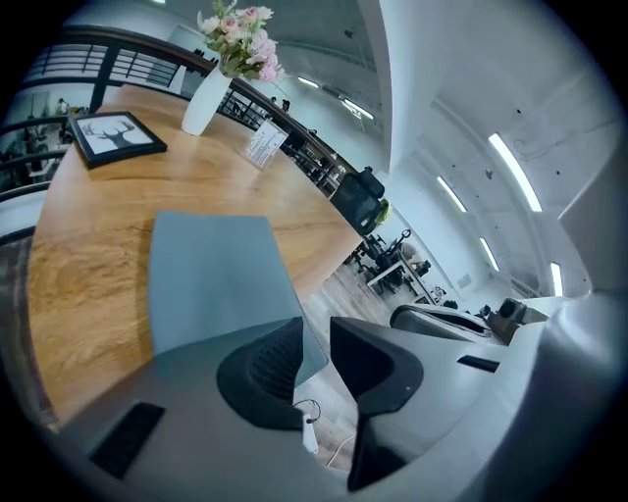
Prompt: Looking at this photo, what's the depth of point 219,168? (Unit: millimeters) Leave out the unit.
Response: 281

Prompt: What depth would a depth sensor at the camera report for point 349,274? (Unit: millimeters) Leave out the unit.
Response: 2504

Prompt: Between point 219,168 and point 267,153, what's the distance? (Unit: millimeters) Leave out the unit.
Response: 206

Prompt: Checking: how far is point 287,175 from my camera right now? (Unit: millimeters) Leave out the unit.
Response: 606

Prompt: Please determine whether point 261,188 is closer to the camera than point 385,289. Reply YES or NO.
Response: YES

